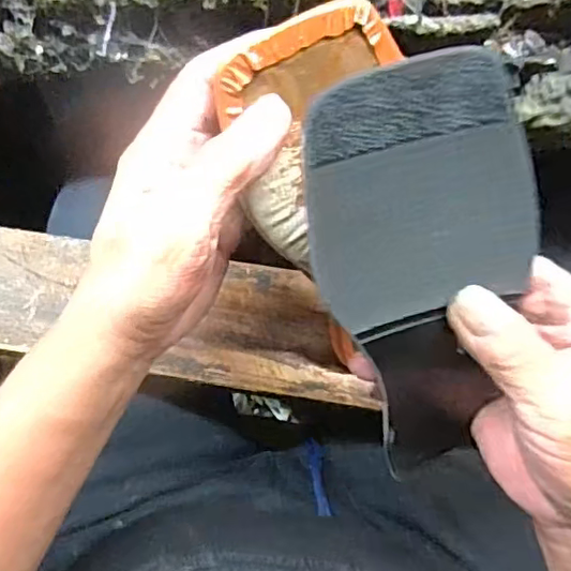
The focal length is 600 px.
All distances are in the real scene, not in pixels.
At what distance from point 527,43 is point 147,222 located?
224 millimetres

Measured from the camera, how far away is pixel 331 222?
236 mm

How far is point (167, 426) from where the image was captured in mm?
474

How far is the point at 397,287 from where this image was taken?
263 millimetres

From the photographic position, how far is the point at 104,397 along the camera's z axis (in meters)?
0.276

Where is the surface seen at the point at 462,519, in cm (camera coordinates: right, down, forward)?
(11.1, 15.9, 44.4)

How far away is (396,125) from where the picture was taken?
230 mm

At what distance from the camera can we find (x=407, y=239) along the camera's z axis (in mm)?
254

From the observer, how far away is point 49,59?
0.337 m

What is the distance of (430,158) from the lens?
24.0cm

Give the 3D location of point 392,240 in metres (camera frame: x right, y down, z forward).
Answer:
(0.037, -0.017, 0.252)

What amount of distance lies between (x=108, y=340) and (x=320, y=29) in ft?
0.505

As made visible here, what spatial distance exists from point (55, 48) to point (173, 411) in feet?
0.950

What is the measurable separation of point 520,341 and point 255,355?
0.182m

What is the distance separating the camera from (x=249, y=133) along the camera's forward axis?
0.253m

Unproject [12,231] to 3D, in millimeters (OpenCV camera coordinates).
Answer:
(-200, -39, 405)
